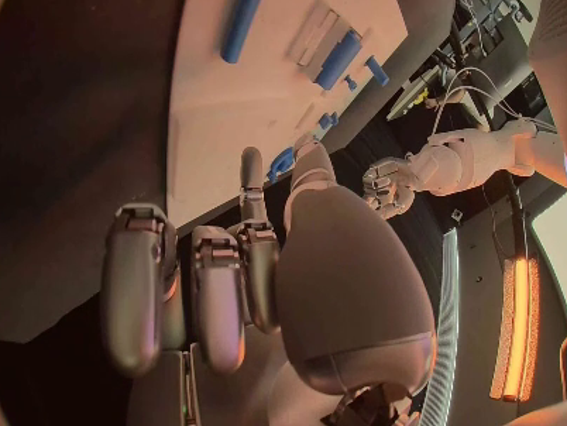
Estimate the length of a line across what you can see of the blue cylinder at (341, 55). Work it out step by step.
Physical span ~ 6.1 cm
Edge pixels: (320, 84), (358, 34)
Span in the image = sqrt((358 - 320)**2 + (84 - 34)**2) = 63 px
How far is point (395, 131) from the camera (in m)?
2.13
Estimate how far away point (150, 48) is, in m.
0.08
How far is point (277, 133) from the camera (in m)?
0.30
